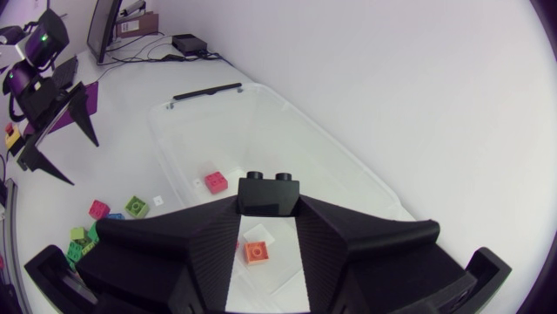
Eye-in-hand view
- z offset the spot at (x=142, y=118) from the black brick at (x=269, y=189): 13 inches.
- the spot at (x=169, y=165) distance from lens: 6 inches.
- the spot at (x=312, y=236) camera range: 3 inches.
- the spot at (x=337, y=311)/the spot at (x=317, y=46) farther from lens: The spot at (x=317, y=46).
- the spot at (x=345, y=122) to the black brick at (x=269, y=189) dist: 19 inches.
